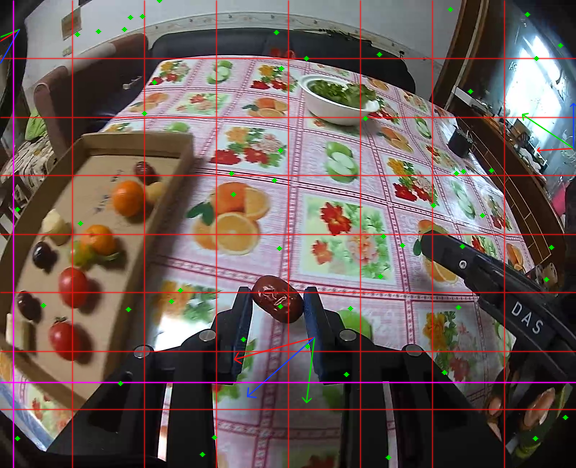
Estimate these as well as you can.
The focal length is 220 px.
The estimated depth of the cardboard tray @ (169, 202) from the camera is eight inches.
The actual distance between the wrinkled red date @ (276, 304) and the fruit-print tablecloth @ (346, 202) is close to seven inches.
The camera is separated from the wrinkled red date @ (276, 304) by five inches.
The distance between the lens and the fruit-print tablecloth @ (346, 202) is ten inches.
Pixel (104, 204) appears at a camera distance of eight inches.
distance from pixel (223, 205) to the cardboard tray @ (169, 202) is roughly two inches
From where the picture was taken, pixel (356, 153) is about twelve inches away.
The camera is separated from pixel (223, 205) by nine inches.
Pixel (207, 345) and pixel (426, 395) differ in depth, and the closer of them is pixel (426, 395).
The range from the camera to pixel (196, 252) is seven inches.
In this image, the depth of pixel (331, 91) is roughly thirteen inches.
